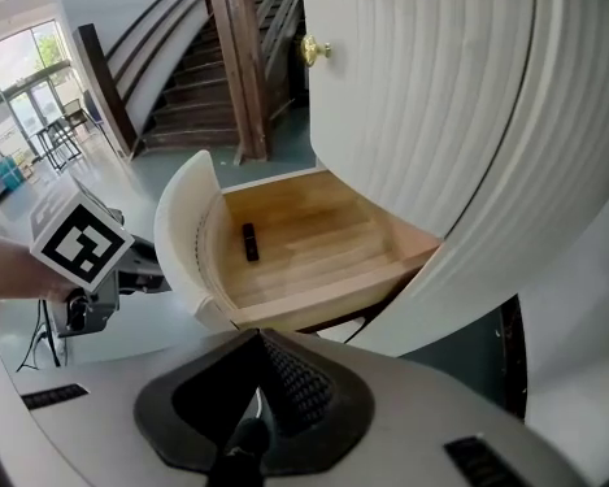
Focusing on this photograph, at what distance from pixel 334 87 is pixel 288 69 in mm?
2152

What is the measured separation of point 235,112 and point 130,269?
109.0 centimetres

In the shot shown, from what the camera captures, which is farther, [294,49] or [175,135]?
[294,49]

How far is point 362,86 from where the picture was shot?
114 millimetres

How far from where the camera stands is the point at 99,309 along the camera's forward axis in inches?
5.09

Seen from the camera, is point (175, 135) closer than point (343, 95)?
No

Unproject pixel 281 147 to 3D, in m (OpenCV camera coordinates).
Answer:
(-0.145, -0.664, 1.258)

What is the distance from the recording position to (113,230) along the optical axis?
113 mm

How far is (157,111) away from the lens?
1308mm

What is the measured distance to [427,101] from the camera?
0.307ft

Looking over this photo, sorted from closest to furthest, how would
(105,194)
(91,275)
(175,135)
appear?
(91,275) → (105,194) → (175,135)

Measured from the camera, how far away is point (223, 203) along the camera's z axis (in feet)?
0.95

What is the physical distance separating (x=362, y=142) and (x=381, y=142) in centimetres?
1.7

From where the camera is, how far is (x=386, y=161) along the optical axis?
0.14 metres

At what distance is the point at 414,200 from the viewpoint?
0.461 feet

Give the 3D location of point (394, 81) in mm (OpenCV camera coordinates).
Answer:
(59, -97, 96)

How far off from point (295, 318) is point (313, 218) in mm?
205

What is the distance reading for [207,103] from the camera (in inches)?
48.51

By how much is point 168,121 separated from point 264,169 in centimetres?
128.1

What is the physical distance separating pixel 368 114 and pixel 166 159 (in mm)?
1676

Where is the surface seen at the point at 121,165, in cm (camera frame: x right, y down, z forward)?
(-163.5, -70.4, 122.3)

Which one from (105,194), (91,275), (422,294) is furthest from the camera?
(105,194)

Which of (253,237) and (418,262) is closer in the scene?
(418,262)
